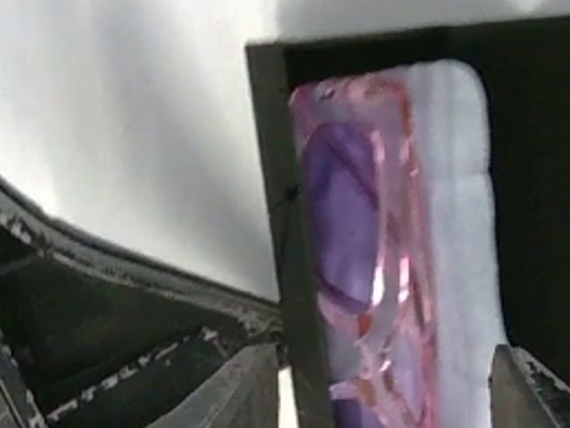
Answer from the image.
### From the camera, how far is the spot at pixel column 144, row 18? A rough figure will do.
29 centimeters

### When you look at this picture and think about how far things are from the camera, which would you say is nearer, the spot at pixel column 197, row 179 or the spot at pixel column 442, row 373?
the spot at pixel column 442, row 373

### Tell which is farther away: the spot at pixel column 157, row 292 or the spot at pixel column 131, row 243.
the spot at pixel column 131, row 243

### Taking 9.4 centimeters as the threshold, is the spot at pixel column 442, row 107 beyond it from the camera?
yes

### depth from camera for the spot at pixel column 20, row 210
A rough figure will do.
22 centimeters

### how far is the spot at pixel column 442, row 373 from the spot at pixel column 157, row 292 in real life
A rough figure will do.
8 centimeters

